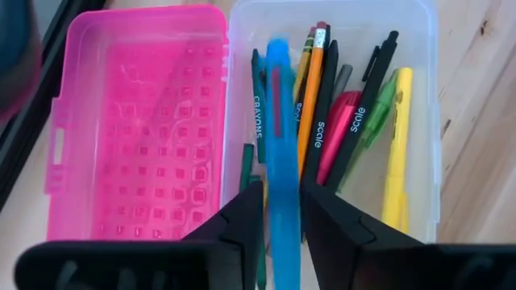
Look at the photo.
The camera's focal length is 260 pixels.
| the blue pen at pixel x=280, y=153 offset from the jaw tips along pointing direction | 6 mm. |
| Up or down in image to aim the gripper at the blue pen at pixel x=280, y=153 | Up. |
